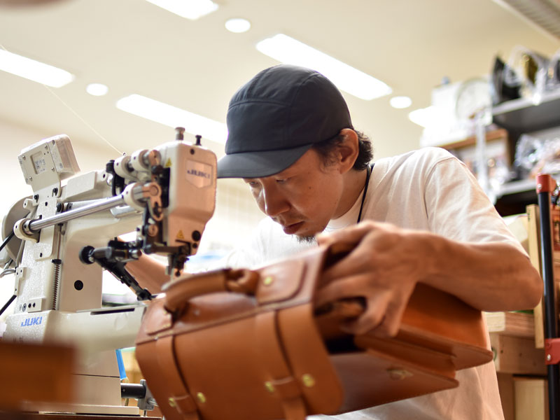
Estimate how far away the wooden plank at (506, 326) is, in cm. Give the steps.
Opposite edges: (486, 322), (534, 325)
Physical size ≈ 17.8 cm
Size in pixels = √((534 - 486)² + (325 - 322)²) = 48 px
Focal length ≈ 630 px
Distance from the camera = focal length × physical size / size in pixels = 630 × 17.8 / 48 = 233.6 cm
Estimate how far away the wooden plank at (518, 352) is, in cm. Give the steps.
Opposite edges: (493, 352), (544, 352)
Physical size ≈ 20.0 cm
Size in pixels = 544 - 493 = 51 px
Distance from the camera = focal length × physical size / size in pixels = 630 × 20.0 / 51 = 247.1 cm
